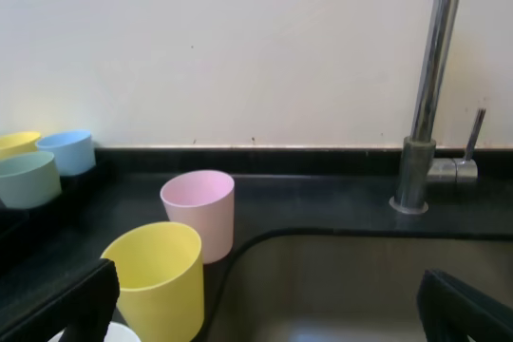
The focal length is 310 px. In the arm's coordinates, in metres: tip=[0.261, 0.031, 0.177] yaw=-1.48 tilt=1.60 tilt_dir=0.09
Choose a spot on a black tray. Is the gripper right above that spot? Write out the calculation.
Black tray: at (20, 229)
Where the gripper would land: below the image
Gap right in the image ≈ -0.298 m
Gap up in the image ≈ 0.202 m
Image right, in the arm's axes = (cos(yaw), sin(yaw)) = (cos(-1.48), sin(-1.48)) = (0.091, -0.996)
Image up, in the arm's axes = (-sin(yaw), cos(yaw)) = (0.996, 0.091)
Move = gap right · image right + gap up · image up = -0.298 · (0.091, -0.996) + 0.202 · (0.996, 0.091) = (0.174, 0.315) m
Goal = tip + move = (0.261, 0.031) + (0.174, 0.315) = (0.435, 0.346) m
Distance to move = √(0.174² + 0.315²) = 0.360 m
Lined up (within 0.02 m)? 0.360 ≥ 0.02, so no
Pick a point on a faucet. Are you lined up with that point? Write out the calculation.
Faucet: at (450, 170)
Where the gripper would land: below the image
Gap right in the image ≈ 0.209 m
Gap up in the image ≈ 0.275 m
Image right, in the arm's axes = (cos(yaw), sin(yaw)) = (cos(-1.48), sin(-1.48)) = (0.091, -0.996)
Image up, in the arm's axes = (-sin(yaw), cos(yaw)) = (0.996, 0.091)
Move = gap right · image right + gap up · image up = 0.209 · (0.091, -0.996) + 0.275 · (0.996, 0.091) = (0.293, -0.183) m
Goal = tip + move = (0.261, 0.031) + (0.293, -0.183) = (0.554, -0.152) m
Distance to move = √(0.293² + (-0.183)²) = 0.345 m
Lined up (within 0.02 m)? 0.345 ≥ 0.02, so no
